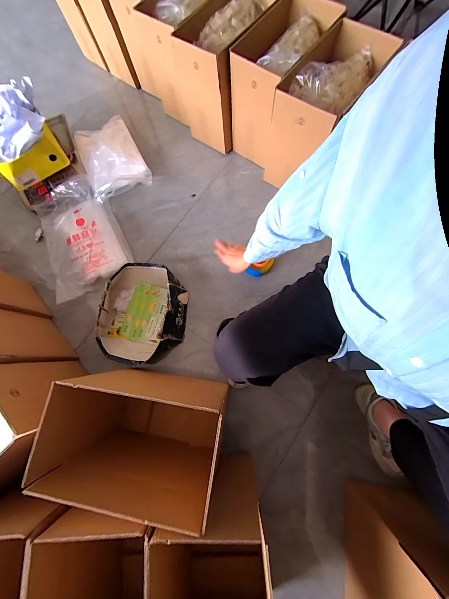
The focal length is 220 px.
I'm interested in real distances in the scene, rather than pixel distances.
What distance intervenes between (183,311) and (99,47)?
1.299 m

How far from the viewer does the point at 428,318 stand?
8.32 inches

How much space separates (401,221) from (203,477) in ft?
2.143

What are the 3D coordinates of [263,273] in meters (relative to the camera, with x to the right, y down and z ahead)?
(0.148, -0.096, 0.832)

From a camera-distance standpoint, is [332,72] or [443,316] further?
[332,72]

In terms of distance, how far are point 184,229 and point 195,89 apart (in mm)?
499

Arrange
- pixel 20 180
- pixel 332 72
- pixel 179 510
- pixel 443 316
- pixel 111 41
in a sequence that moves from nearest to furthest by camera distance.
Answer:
pixel 443 316 < pixel 179 510 < pixel 332 72 < pixel 20 180 < pixel 111 41

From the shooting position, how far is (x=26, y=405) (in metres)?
0.503

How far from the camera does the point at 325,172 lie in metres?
0.302

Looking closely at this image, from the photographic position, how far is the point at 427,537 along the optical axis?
472 mm

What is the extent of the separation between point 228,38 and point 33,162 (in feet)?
2.577

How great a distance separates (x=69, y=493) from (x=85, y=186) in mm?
1013

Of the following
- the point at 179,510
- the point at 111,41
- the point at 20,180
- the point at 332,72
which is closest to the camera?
the point at 179,510

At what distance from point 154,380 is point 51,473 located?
0.991 ft

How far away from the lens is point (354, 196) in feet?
0.809

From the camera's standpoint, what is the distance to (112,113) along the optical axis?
1.086 metres

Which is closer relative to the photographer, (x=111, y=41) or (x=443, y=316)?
(x=443, y=316)

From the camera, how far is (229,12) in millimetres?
736

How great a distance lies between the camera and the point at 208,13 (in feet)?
2.419

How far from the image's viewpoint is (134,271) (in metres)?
0.825

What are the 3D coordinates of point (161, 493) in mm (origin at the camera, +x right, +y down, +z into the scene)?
(-133, 407, 467)

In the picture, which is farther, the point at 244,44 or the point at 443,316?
the point at 244,44

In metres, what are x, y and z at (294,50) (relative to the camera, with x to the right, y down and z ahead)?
(0.218, -0.778, 0.693)
